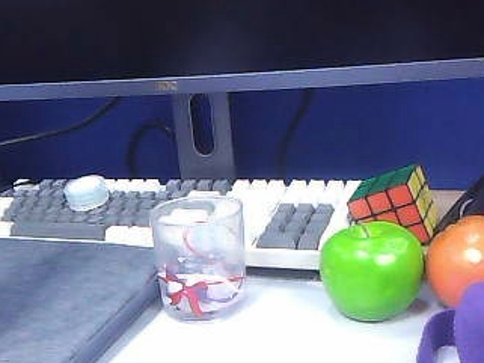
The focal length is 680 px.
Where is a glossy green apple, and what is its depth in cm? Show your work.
Location: (373, 261)
Opposite edges: (320, 271), (422, 271)
Apparent size = 422 − 320 = 102 px
Physical size ≈ 7.7 cm
Distance from the camera = focal length × physical size / apparent size = 680 × 7.7 / 102 = 51.3 cm
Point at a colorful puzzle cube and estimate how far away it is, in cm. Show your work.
Location: (395, 196)
Opposite edges: (360, 184), (435, 208)
Apparent size = √((435 − 360)² + (208 − 184)²) = 79 px
Physical size ≈ 7.0 cm
Distance from the camera = focal length × physical size / apparent size = 680 × 7.0 / 79 = 60.3 cm
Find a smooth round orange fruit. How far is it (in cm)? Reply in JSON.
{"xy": [480, 249], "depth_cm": 50.1}
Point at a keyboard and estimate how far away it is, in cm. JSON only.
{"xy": [291, 216], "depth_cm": 66.4}
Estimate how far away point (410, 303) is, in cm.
54.0
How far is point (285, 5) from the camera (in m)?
0.591
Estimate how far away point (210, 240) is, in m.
0.550
